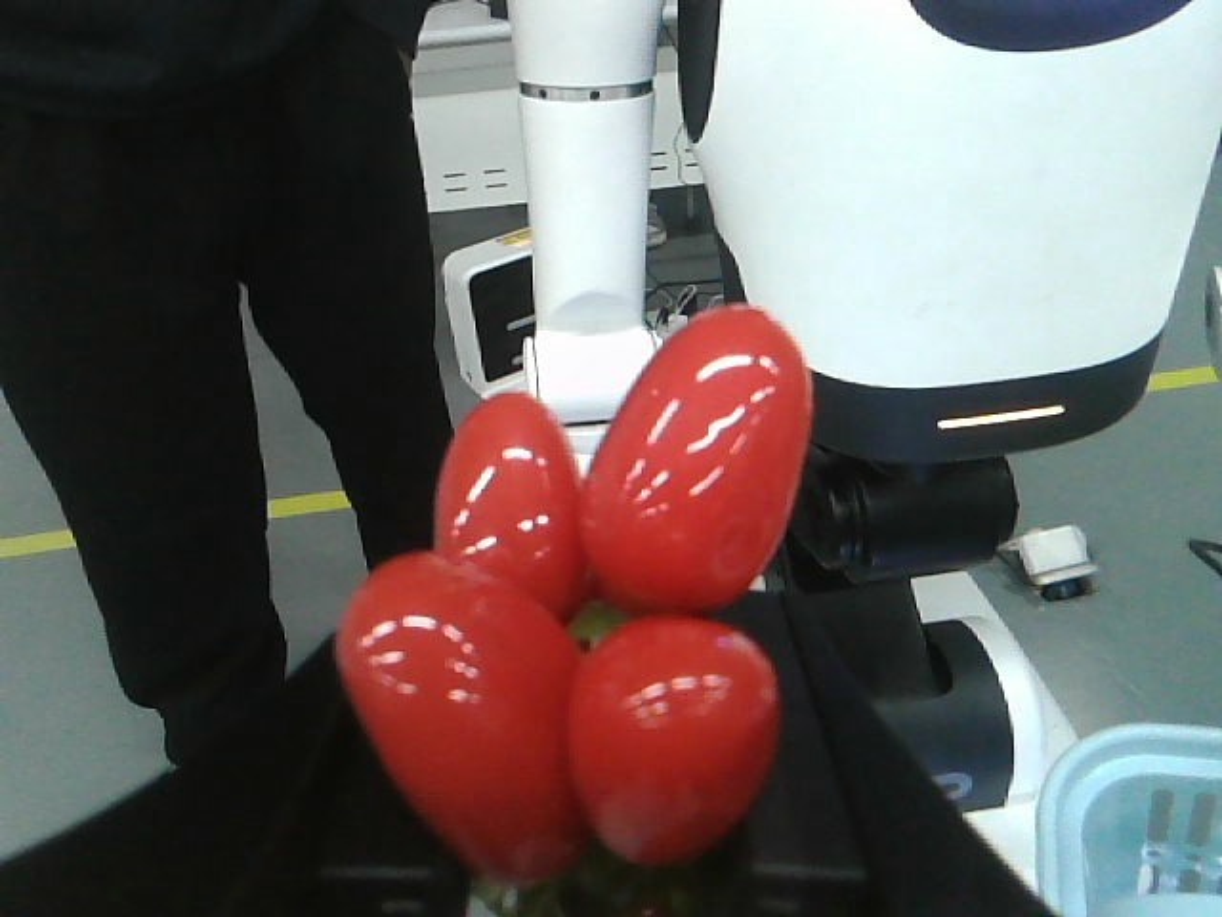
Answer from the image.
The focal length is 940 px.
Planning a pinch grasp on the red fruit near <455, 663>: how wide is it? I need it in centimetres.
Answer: approx. 1.8 centimeters
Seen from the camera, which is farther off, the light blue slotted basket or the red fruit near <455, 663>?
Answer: the light blue slotted basket
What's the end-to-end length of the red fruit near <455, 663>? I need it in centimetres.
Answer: approx. 3.1 centimeters
